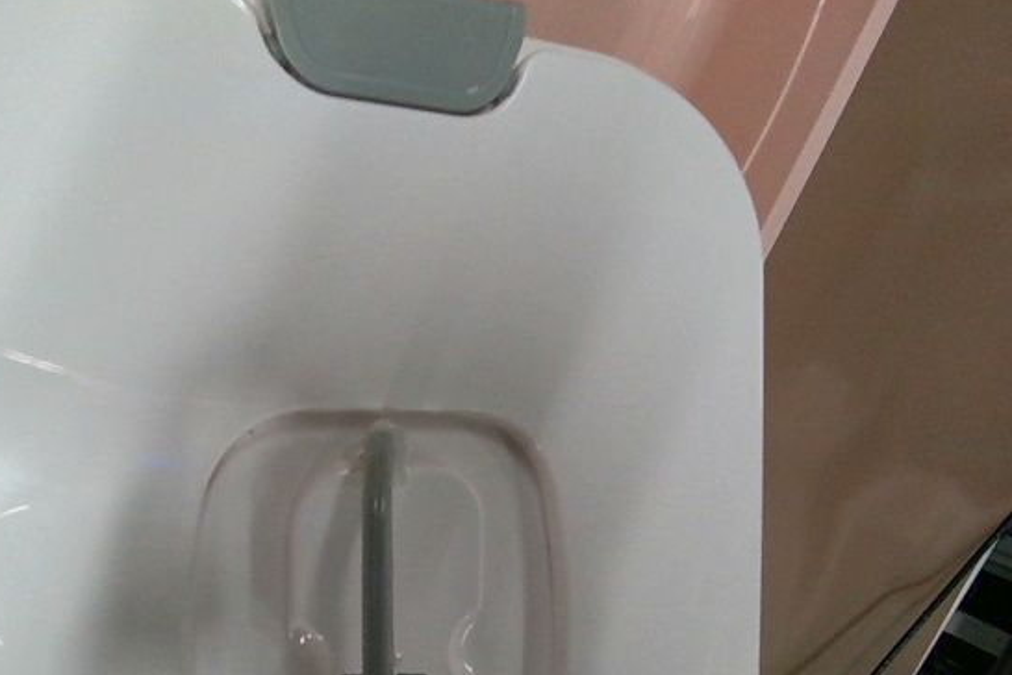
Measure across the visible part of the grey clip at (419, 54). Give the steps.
Actual size: about 6.0 cm
Endpoints: (273, 54), (518, 54)
Apparent size = 518 - 273 = 245 px
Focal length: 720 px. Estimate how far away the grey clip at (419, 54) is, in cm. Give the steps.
Distance from the camera = focal length * actual size / apparent size = 720 * 6.0 / 245 = 17.6 cm
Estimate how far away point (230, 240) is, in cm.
17.8
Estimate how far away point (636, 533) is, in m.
0.203
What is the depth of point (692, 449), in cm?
20.1
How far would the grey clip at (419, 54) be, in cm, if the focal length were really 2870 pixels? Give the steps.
Distance from the camera = focal length * actual size / apparent size = 2870 * 6.0 / 245 = 70.3 cm
